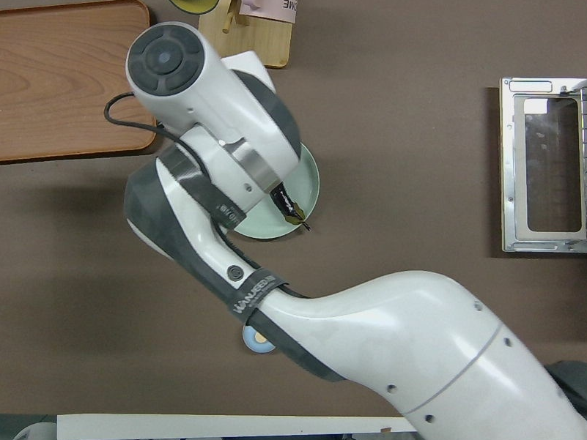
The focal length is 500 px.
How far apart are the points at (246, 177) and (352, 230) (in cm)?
45.4
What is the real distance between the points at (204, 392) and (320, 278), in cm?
26.4
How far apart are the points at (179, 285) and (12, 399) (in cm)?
32.1
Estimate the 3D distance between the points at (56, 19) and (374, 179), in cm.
61.5
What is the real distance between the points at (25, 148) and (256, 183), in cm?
58.2
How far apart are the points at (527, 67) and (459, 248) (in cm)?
33.9
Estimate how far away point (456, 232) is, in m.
0.847
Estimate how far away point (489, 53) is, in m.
0.877
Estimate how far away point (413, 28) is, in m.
0.879
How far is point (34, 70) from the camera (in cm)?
85.6
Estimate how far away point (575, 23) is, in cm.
88.0
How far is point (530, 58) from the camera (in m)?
0.875
